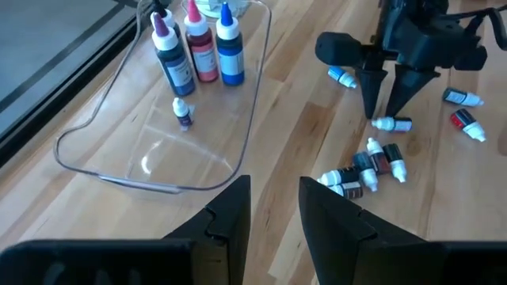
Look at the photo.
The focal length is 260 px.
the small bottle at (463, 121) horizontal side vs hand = right
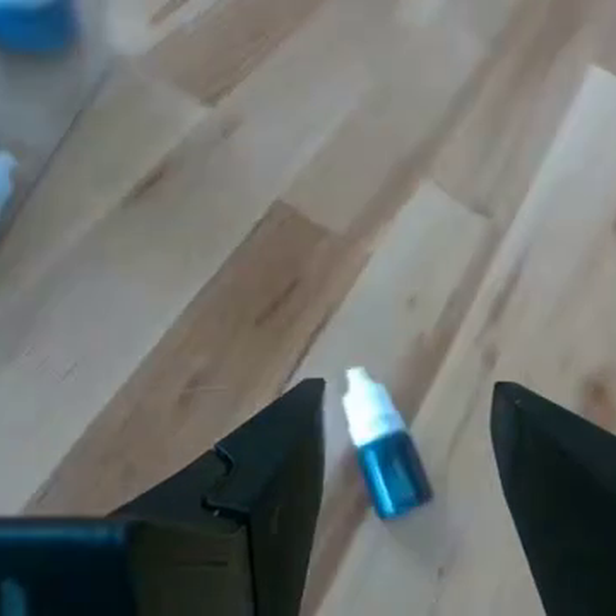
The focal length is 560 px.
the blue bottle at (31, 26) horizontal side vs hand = left
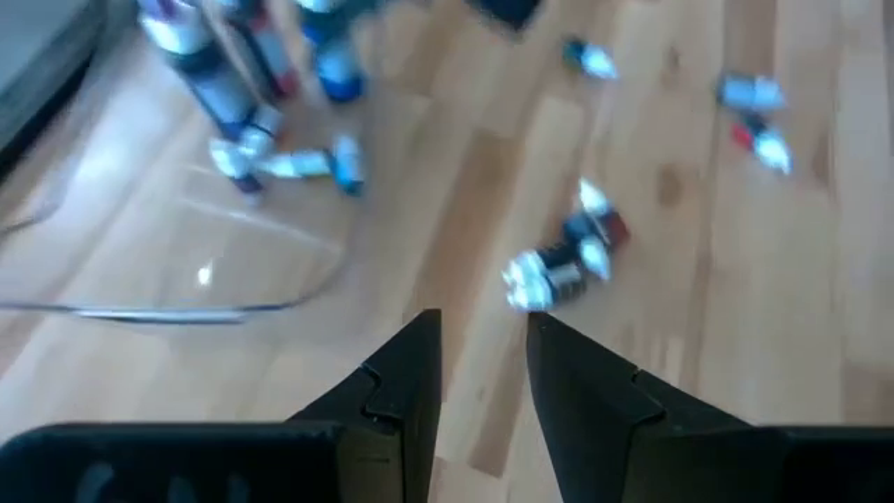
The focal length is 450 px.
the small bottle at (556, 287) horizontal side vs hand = right
